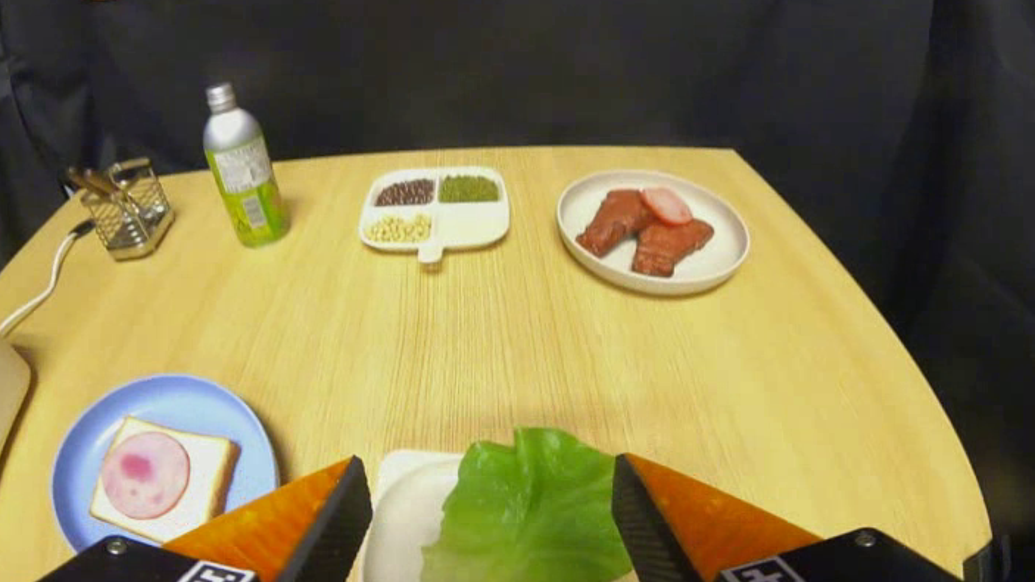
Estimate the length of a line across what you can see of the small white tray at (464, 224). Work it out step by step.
True size ≈ 16.3 cm
Opposite edges: (359, 219), (510, 211)
Size in pixels = √((510 - 359)² + (219 - 211)²) = 151 px
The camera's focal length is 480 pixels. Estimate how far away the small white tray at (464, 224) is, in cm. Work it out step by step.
Distance = focal length × true size / size in pixels = 480 × 16.3 / 151 = 51.8 cm
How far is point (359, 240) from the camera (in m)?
0.496
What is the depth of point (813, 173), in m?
0.696
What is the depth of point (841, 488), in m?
0.233
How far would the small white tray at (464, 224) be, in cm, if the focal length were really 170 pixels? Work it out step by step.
Distance = focal length × true size / size in pixels = 170 × 16.3 / 151 = 18.4 cm
